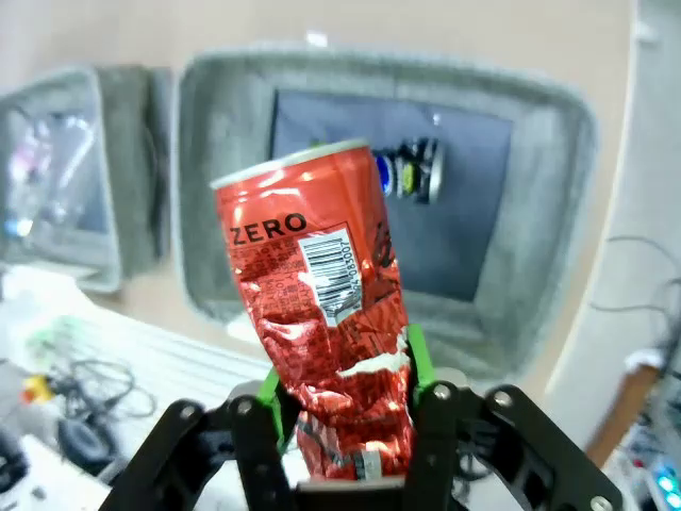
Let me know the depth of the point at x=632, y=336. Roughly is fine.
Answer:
111 cm.
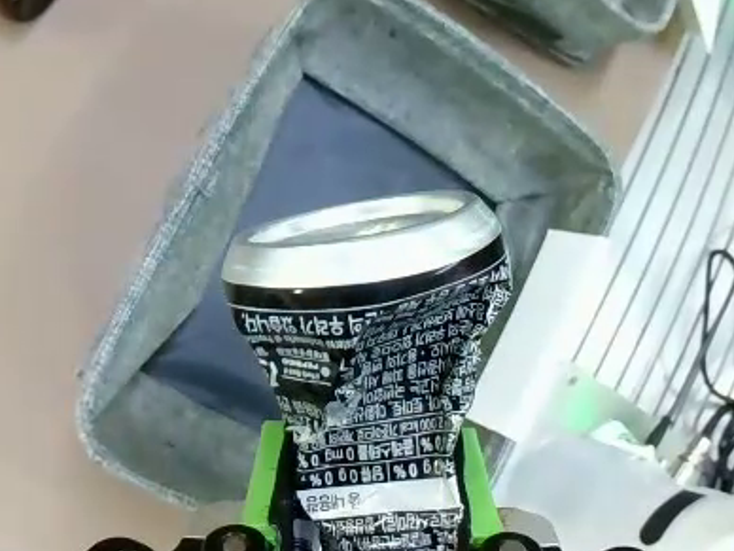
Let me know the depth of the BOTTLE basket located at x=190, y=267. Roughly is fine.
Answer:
35 cm.
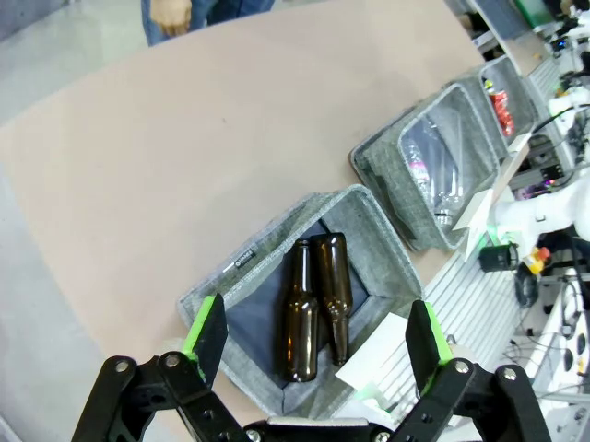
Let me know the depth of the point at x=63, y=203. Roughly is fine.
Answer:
37 cm.
